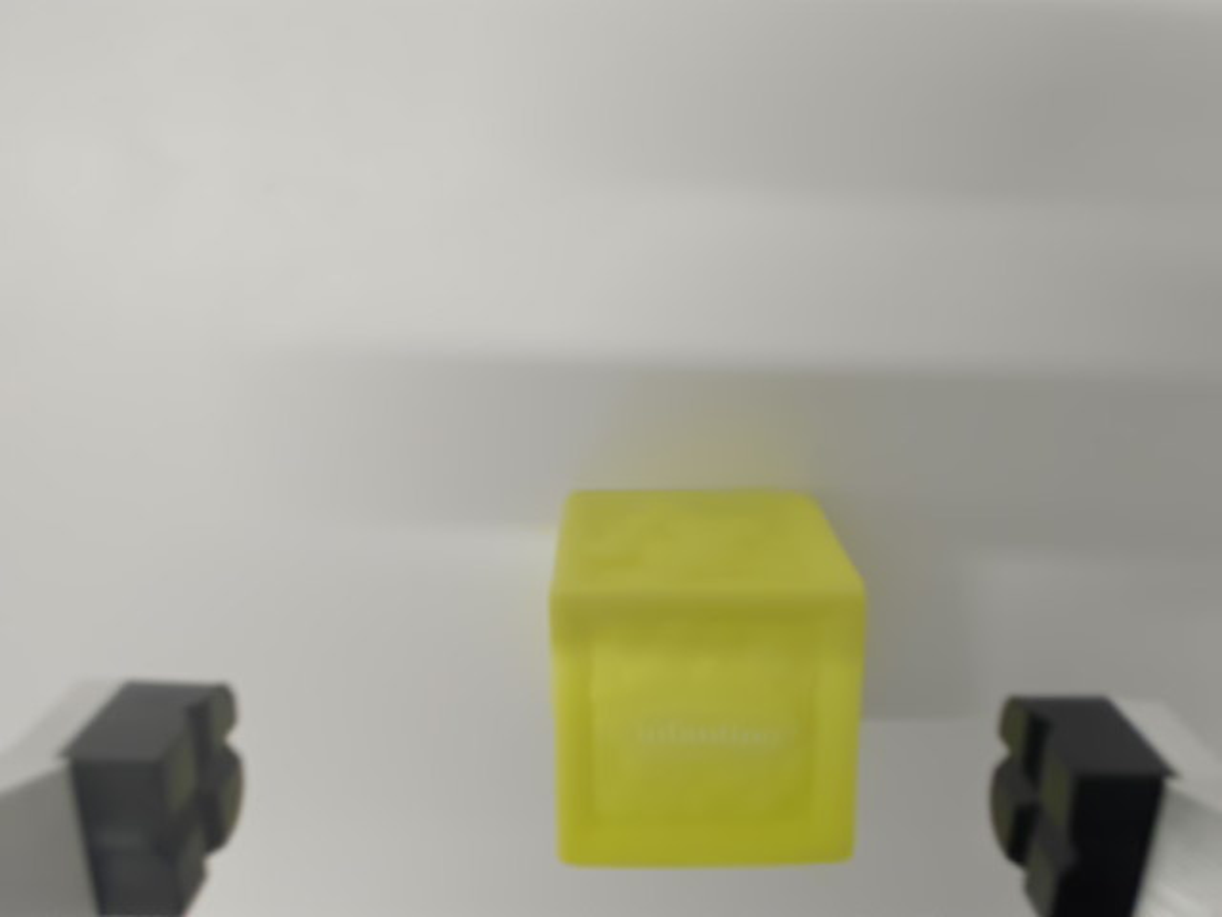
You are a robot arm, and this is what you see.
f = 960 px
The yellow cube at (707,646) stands five centimetres high.
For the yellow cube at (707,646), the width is five centimetres.
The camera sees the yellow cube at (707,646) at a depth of sixteen centimetres.
